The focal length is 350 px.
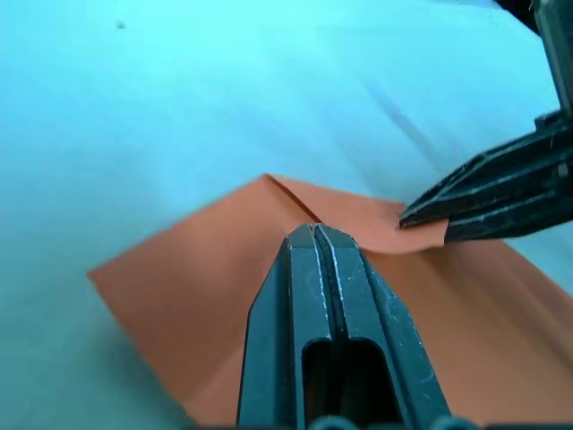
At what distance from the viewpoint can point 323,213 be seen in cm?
13.4

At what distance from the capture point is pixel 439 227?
0.444 feet

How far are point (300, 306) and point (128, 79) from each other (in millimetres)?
128

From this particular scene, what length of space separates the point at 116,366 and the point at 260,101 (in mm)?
128

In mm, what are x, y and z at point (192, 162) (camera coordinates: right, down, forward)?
(-34, -19, 130)

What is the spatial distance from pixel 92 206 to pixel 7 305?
1.32 inches

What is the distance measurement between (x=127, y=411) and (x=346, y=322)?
2.18 inches

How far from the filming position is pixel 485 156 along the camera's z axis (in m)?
0.13

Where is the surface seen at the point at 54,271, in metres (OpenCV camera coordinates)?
(-0.060, 0.015, 0.089)

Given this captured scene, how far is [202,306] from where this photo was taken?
9.1cm

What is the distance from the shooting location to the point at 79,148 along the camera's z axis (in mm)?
115

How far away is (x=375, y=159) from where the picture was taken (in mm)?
175

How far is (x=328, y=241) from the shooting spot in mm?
76

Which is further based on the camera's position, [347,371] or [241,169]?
[241,169]

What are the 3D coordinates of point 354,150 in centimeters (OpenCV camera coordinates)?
(3.3, -3.1, 17.3)

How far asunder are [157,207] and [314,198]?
59mm

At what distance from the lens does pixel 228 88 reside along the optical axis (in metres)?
0.17

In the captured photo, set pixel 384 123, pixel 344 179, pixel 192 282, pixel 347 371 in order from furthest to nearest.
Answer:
pixel 384 123
pixel 344 179
pixel 192 282
pixel 347 371

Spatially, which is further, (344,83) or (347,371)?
(344,83)

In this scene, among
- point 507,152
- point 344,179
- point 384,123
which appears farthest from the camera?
point 384,123

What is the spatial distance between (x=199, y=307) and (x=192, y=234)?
0.083 feet

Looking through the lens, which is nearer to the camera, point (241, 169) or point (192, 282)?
point (192, 282)

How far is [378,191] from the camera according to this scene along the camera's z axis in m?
0.16
